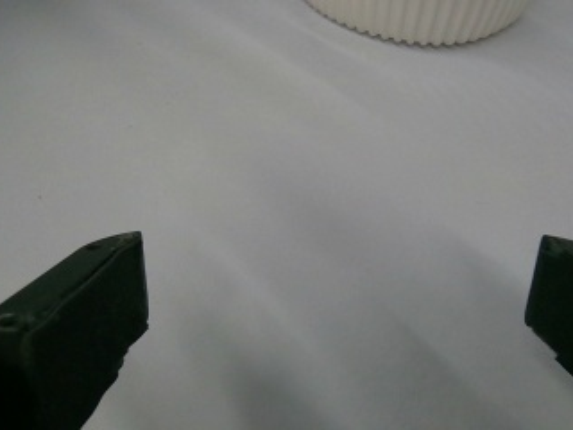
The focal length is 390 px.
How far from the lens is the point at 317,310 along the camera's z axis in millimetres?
128

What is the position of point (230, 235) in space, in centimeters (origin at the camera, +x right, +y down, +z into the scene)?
(-2.1, 0.8, 14.8)

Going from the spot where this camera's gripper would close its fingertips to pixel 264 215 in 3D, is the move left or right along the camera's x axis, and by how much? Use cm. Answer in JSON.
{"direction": "left", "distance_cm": 2.0}

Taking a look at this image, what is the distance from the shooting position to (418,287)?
131mm

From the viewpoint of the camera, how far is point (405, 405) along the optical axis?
0.109m

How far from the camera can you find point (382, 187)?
15.7cm

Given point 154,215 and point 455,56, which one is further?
point 455,56

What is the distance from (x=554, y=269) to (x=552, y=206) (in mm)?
83

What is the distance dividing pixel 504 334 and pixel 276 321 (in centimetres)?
7.2

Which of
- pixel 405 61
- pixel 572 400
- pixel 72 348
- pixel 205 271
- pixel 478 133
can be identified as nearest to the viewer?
pixel 72 348

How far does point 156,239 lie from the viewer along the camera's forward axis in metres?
0.149

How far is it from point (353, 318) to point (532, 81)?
157 mm

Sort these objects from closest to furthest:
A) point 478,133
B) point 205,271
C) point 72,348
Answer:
point 72,348
point 205,271
point 478,133

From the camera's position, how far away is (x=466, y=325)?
0.122m

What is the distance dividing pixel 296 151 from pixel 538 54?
0.146 metres

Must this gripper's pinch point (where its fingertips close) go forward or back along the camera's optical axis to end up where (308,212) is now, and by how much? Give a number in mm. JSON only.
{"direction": "forward", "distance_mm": 40}

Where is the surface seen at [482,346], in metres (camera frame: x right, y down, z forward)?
(0.060, 0.040, 0.117)

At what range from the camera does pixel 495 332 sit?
0.393 feet

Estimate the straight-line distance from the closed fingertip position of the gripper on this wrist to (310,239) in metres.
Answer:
0.033

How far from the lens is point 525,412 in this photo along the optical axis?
0.106m

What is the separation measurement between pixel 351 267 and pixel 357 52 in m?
0.133

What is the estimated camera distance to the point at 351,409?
0.110 m

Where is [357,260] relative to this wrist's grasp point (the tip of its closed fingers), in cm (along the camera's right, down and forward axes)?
(1.3, 1.0, 2.6)

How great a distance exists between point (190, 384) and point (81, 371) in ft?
0.191

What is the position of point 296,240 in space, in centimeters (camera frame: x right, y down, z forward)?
(0.4, 1.0, 14.4)

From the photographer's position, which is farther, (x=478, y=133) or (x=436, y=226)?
(x=478, y=133)

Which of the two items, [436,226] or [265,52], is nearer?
[436,226]
